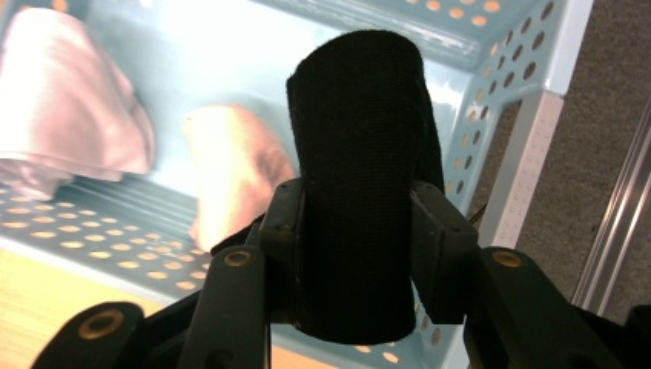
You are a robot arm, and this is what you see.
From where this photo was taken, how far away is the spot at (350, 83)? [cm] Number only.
8.9
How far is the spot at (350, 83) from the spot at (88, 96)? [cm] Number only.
16.6
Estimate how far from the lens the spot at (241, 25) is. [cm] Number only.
23.0
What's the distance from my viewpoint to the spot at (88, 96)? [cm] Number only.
18.1
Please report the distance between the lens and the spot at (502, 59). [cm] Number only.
19.2
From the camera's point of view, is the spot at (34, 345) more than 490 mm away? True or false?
False.
